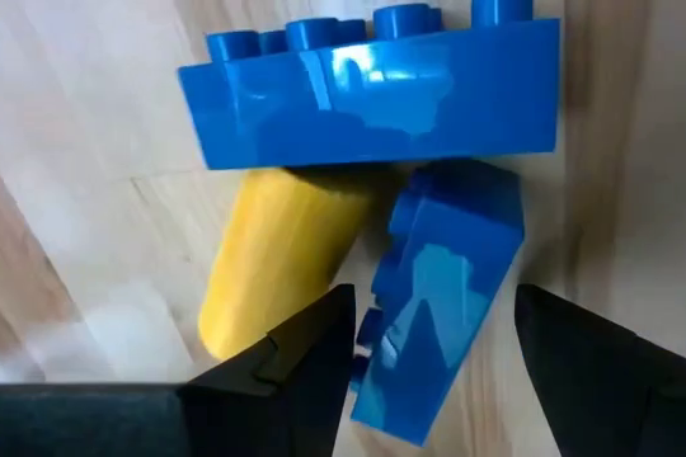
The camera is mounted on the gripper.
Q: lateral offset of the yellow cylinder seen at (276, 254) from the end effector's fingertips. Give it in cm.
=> left 3.4
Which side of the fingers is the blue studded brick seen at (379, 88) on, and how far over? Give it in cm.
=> left 1.2
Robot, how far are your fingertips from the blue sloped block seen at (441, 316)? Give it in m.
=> 0.027
